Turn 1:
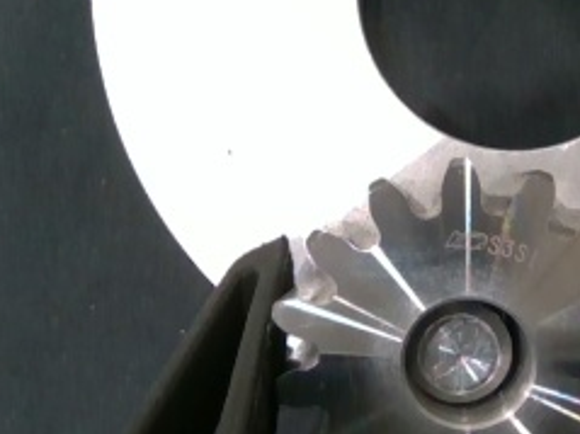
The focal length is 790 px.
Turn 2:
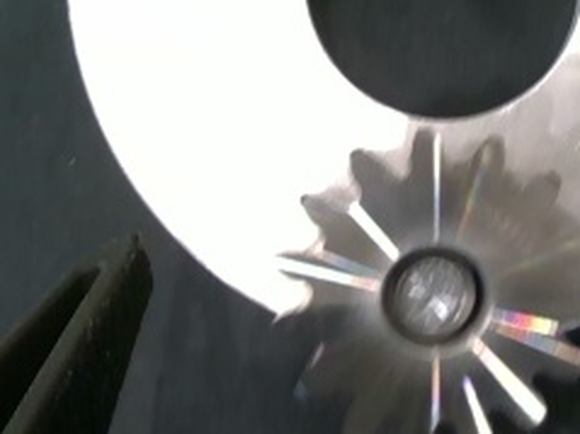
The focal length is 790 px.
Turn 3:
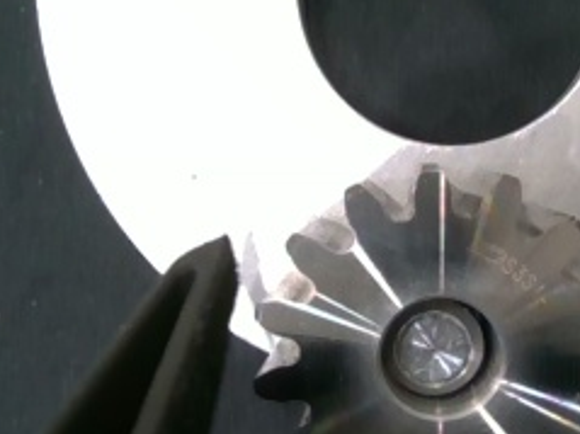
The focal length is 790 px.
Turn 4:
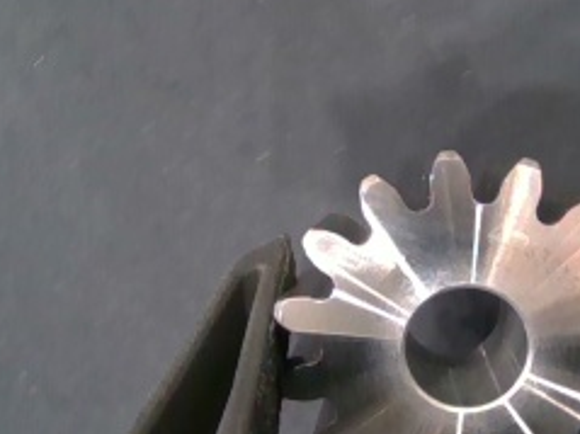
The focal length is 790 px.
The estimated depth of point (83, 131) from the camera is 17.4 centimeters.
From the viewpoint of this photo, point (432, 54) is 15.8 centimeters away.
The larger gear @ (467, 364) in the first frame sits 9.7 centimeters from the camera.
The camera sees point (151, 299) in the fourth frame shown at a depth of 17.7 centimeters.
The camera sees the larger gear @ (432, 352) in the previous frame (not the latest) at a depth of 10.9 centimeters.
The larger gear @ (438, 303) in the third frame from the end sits 12.0 centimeters from the camera.
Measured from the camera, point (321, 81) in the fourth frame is 16.3 centimeters away.
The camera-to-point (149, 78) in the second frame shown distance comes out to 15.4 centimeters.
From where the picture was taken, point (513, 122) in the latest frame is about 15.7 centimeters away.
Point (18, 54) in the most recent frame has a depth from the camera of 17.4 centimeters.
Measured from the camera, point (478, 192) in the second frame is 12.4 centimeters away.
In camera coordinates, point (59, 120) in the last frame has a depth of 17.5 centimeters.
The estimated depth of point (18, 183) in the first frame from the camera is 14.9 centimeters.
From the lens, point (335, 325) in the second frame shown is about 12.4 centimeters away.
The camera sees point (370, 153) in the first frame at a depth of 12.9 centimeters.
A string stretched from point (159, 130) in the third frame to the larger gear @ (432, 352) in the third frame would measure 6.1 centimeters.
